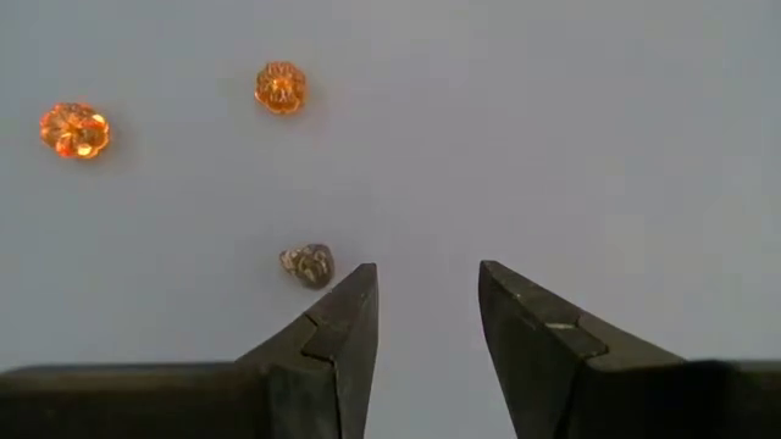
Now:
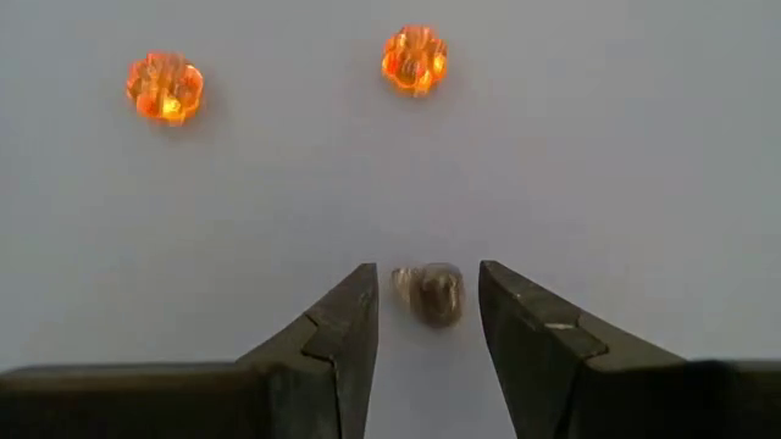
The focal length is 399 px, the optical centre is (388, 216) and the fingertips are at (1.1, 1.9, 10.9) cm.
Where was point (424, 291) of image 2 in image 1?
[303, 266]
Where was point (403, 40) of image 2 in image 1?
[269, 75]
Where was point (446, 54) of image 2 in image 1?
[304, 81]
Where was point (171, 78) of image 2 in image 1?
[79, 125]
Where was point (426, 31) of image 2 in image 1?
[287, 66]
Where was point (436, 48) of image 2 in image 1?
[296, 78]
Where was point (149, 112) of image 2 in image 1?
[64, 153]
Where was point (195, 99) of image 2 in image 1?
[104, 139]
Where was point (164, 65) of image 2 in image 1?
[70, 115]
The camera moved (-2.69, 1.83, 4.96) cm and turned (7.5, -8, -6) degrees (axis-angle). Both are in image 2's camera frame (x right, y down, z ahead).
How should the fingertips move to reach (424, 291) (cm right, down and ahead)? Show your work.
Match in image 1: (303, 266)
Lens distortion: small
Without the rotation = (303, 266) rotated by (-7.5, 8, 6) degrees = (351, 312)
Parallax in x = 351 − 424 = -73 px
Pixels from centre = 351 − 388 = -37 px
Depth = (focal length × move right − pixels from centre × move ahead) / parallax = (399 × (-2.69) − (-37) × 4.96) / (-73) = (-1073.31 − (-183.52)) / (-73) = -889.79 / (-73) = 12.2 cm
Right of the camera = (x − centre x) × depth / focal length = (424 − 388) × 12.2 / 399 = 1.1 cm
Down from the camera = (y − centre y) × depth / focal length = (291 − 216) × 12.2 / 399 = 2.3 cm
From the fingertips = (right, down, depth) − fingertips = (1.1, 2.3, 12.2) − (1.1, 1.9, 10.9) = (0.0, 0.4, 1.3) cm
Is that point where the fingertips would close? maybe
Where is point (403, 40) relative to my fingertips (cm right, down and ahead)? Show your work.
Match in image 1: (269, 75)
Lens distortion: small
Without the rotation = (269, 75) rotated by (-7.5, 8, 6) degrees = (342, 127)
Parallax in y = 127 − 40 = 87 px
Pixels from centre = 127 − 216 = -89 px
Depth = (focal length × move down − pixels from centre × move ahead) / parallax = (399 × 1.83 − (-89) × 4.96) / 87 = (730.17 − (-441.44)) / 87 = 1171.61 / 87 = 13.5 cm
Right of the camera = (x − centre x) × depth / focal length = (403 − 388) × 13.5 / 399 = 0.5 cm
Down from the camera = (y − centre y) × depth / focal length = (40 − 216) × 13.5 / 399 = -6.0 cm
From the fingertips = (right, down, depth) − fingertips = (0.5, -6.0, 13.5) − (1.1, 1.9, 10.9) = (-0.6, -7.9, 2.6) cm
Is that point where the fingertips would close? no
